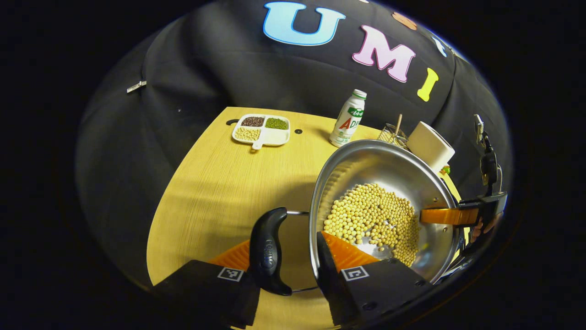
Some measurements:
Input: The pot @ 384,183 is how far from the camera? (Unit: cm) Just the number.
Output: 24
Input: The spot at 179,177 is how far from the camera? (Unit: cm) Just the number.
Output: 24
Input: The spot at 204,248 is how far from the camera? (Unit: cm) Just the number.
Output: 17
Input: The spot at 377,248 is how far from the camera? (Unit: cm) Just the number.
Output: 17
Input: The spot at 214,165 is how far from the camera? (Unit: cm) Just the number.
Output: 29
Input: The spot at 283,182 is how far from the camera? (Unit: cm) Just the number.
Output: 30
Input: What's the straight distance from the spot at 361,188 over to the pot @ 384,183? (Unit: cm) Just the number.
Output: 6
